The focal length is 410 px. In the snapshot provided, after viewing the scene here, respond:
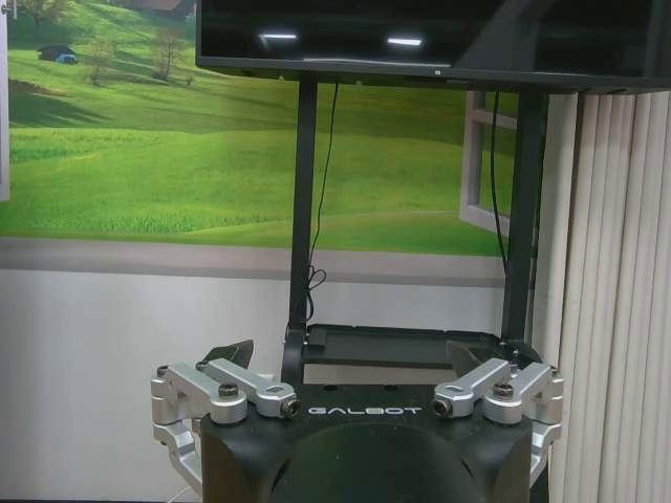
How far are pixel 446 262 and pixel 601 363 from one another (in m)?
0.437

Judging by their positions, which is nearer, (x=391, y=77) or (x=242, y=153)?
(x=391, y=77)

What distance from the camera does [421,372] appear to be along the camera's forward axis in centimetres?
111.4

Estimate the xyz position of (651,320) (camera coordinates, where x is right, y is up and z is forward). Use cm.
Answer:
(77.4, -15.6, 97.7)

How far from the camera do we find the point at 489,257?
1102 mm

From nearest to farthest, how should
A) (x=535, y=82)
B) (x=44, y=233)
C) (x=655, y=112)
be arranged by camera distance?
(x=535, y=82)
(x=655, y=112)
(x=44, y=233)

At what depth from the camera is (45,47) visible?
1.016m

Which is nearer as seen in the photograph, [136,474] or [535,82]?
[535,82]

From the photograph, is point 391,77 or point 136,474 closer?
point 391,77

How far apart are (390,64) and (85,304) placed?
0.955 m

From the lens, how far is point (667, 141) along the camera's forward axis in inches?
37.46

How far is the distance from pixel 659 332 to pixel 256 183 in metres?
1.057

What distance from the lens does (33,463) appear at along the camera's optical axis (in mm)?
1105

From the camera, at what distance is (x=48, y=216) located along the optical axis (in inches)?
41.31

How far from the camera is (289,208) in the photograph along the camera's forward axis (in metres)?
1.069

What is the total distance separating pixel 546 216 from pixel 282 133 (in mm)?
697

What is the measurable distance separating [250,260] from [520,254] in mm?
668

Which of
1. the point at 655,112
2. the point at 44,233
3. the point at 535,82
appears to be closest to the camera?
the point at 535,82

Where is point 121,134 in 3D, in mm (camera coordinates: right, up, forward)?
(-533, 308, 1040)

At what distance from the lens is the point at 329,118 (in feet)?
3.468

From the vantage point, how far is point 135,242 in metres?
1.063

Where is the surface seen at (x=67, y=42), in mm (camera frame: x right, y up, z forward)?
(-656, 534, 1017)

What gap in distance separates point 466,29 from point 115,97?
84.5 cm
